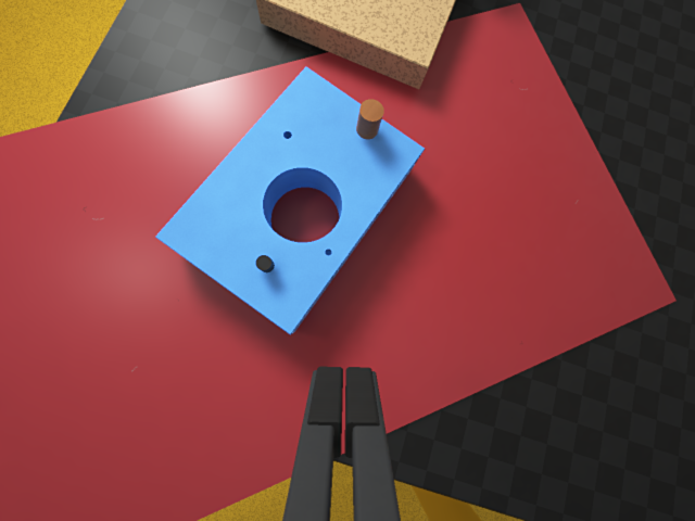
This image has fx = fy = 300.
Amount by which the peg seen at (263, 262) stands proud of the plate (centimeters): 1.2 cm
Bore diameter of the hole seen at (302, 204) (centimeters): 5.4 cm
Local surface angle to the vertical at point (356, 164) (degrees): 90 degrees
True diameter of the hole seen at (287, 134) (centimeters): 0.6 cm
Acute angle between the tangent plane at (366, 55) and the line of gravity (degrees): 0 degrees
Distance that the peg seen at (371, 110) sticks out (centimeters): 2.1 cm
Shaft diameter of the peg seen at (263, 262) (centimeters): 1.0 cm
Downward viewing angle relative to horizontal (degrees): 79 degrees
